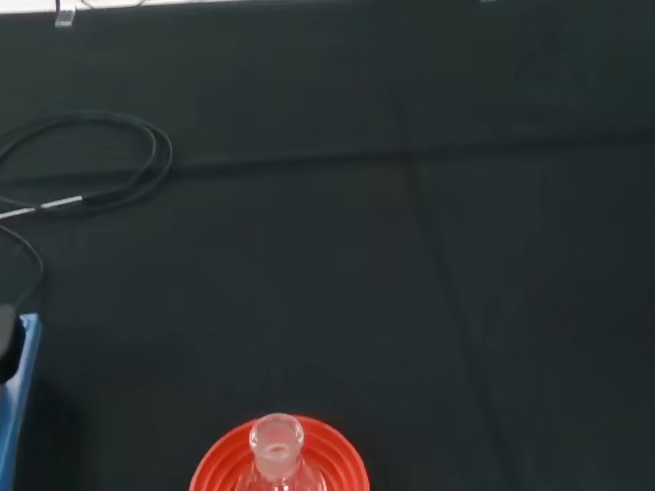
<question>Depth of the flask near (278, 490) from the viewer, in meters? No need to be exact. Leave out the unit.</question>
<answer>0.42</answer>
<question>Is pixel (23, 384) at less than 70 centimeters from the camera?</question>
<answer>yes</answer>
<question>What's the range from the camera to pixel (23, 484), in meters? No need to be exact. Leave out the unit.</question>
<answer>0.49</answer>
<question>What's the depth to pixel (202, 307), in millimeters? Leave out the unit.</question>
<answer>598</answer>
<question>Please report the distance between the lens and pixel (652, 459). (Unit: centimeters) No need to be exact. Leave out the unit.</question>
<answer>50</answer>
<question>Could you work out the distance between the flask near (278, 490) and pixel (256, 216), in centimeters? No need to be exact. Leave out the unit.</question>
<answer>30</answer>
